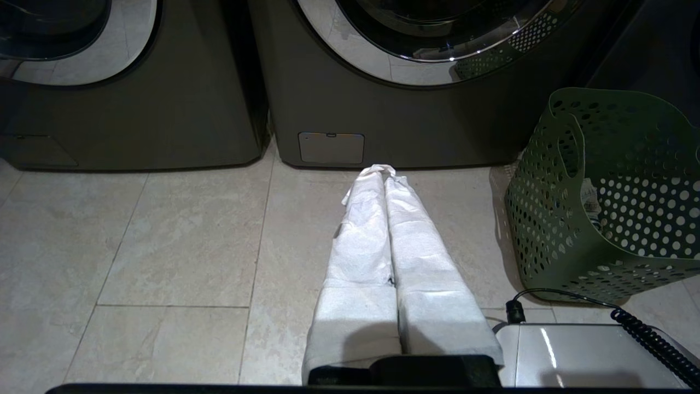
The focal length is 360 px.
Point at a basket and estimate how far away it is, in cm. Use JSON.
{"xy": [602, 197], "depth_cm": 84.6}
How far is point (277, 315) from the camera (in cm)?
74.6
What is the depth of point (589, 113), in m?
0.756
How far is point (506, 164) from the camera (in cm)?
99.2
